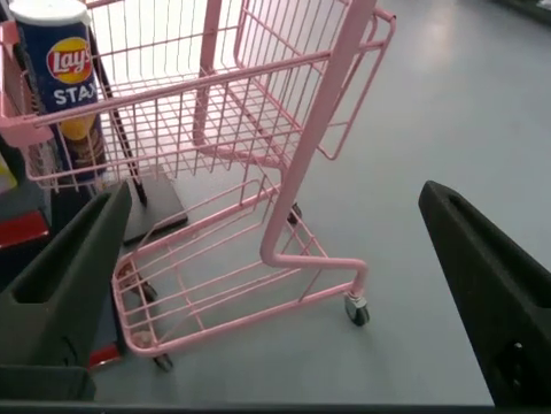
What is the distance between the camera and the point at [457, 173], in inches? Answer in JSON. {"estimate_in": 58.0}
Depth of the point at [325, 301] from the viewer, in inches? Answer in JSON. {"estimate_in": 41.8}
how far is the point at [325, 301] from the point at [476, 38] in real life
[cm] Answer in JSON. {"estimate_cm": 194.8}
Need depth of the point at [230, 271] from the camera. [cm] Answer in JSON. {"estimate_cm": 108.2}
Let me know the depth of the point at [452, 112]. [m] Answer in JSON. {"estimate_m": 1.729}
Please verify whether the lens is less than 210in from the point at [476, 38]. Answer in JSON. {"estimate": true}
